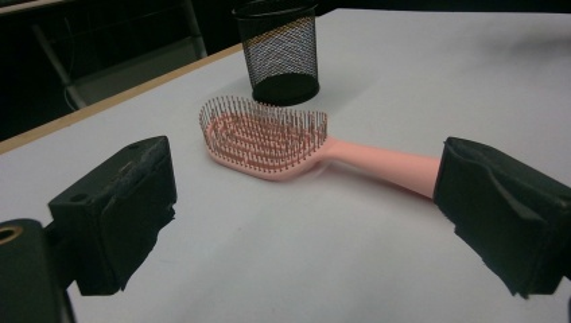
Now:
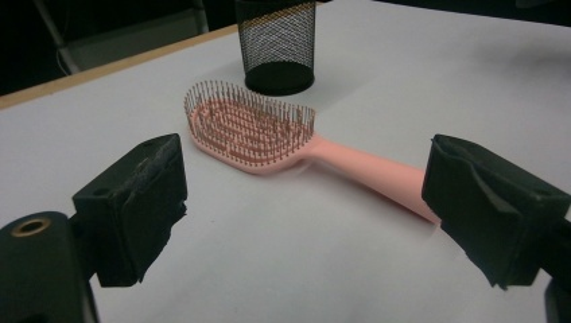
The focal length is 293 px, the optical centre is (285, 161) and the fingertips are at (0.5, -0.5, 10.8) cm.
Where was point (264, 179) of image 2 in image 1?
[284, 184]
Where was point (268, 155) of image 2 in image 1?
[286, 160]
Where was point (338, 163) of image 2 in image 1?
[356, 162]
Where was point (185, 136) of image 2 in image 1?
[201, 151]
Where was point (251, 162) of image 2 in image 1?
[269, 169]
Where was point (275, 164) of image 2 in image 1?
[293, 169]
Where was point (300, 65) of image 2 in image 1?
[305, 75]
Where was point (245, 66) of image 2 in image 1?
[252, 81]
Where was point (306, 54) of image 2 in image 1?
[310, 64]
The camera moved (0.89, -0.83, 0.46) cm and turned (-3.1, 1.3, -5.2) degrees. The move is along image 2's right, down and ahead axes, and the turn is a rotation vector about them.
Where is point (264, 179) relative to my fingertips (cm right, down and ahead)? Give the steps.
Match in image 1: (284, 184)
Lens distortion: small
With the camera's turn undone = (284, 184) rotated by (3.1, -1.3, 5.2) degrees = (276, 168)
Parallax in x = 276 - 264 = 12 px
Pixels from centre = 276 - 285 = -9 px
Depth = (focal length × move right - pixels from centre × move ahead) / parallax = (293 × 0.89 - (-9) × 0.46) / 12 = (260.77 - (-4.14)) / 12 = 264.91 / 12 = 22.1 cm
Right of the camera = (x - centre x) × depth / focal length = (264 - 285) × 22.1 / 293 = -1.6 cm
Down from the camera = (y - centre y) × depth / focal length = (179 - 161) × 22.1 / 293 = 1.4 cm
Offset = (right, down, depth) - fingertips = (-1.6, 1.4, 22.1) - (0.5, -0.5, 10.8) = (-2.1, 1.9, 11.3) cm
Between the fingers? no
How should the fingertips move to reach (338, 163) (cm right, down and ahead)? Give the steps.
Match in image 1: (356, 162)
Lens distortion: small
With the camera's turn undone = (356, 162) rotated by (3.1, -1.3, 5.2) degrees = (349, 152)
Parallax in x = 349 - 338 = 11 px
Pixels from centre = 349 - 285 = 64 px
Depth = (focal length × move right - pixels from centre × move ahead) / parallax = (293 × 0.89 - 64 × 0.46) / 11 = (260.77 - 29.44) / 11 = 231.33 / 11 = 21.0 cm
Right of the camera = (x - centre x) × depth / focal length = (338 - 285) × 21.0 / 293 = 3.8 cm
Down from the camera = (y - centre y) × depth / focal length = (163 - 161) × 21.0 / 293 = 0.1 cm
Offset = (right, down, depth) - fingertips = (3.8, 0.1, 21.0) - (0.5, -0.5, 10.8) = (3.3, 0.6, 10.2) cm
Between the fingers? no
